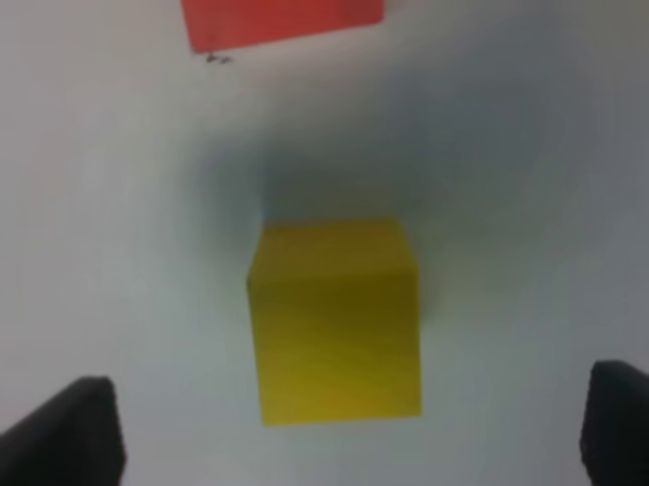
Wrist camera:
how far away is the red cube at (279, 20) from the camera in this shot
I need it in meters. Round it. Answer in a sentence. The camera sees the red cube at (279, 20) at a depth of 0.13 meters.
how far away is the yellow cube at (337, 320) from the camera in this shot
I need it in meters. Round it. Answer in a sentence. The camera sees the yellow cube at (337, 320) at a depth of 0.15 meters.
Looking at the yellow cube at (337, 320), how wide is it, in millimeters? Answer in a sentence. For the yellow cube at (337, 320), the width is 41 millimeters.
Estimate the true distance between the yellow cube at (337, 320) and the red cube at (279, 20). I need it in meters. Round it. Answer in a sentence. The red cube at (279, 20) lies at a distance from the yellow cube at (337, 320) of about 0.07 meters.
